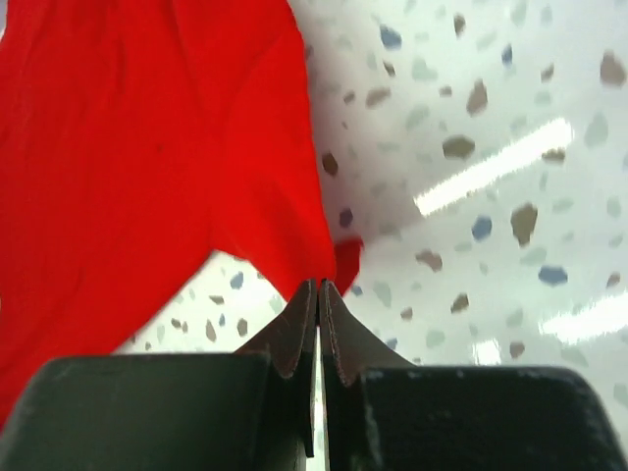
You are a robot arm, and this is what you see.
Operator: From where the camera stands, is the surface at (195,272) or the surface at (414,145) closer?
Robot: The surface at (414,145).
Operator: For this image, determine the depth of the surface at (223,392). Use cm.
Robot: 3.2 cm.
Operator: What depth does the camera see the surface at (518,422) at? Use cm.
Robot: 3.0 cm.
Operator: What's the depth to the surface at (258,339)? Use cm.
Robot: 8.7 cm.
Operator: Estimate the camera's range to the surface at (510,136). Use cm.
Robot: 25.0 cm.
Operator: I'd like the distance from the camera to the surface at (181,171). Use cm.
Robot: 35.8 cm.
